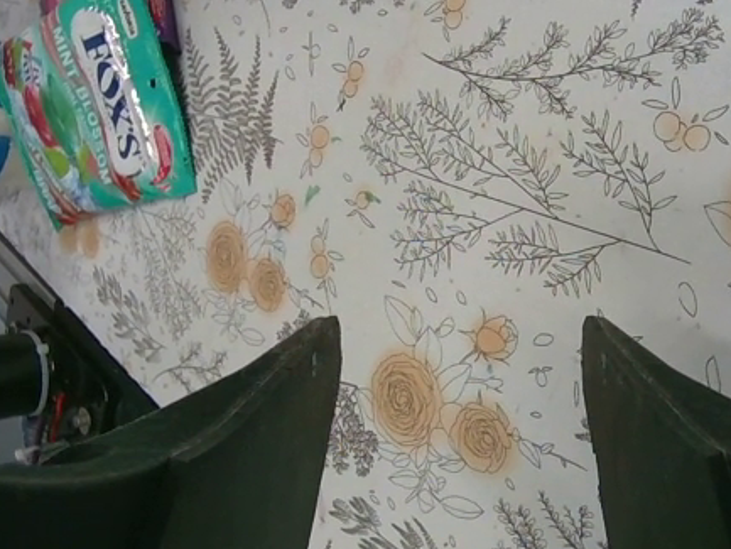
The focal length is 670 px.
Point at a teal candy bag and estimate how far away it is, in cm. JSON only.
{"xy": [83, 83], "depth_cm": 39.8}
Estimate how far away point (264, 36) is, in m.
0.342
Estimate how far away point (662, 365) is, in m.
0.112
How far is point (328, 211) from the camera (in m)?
0.310
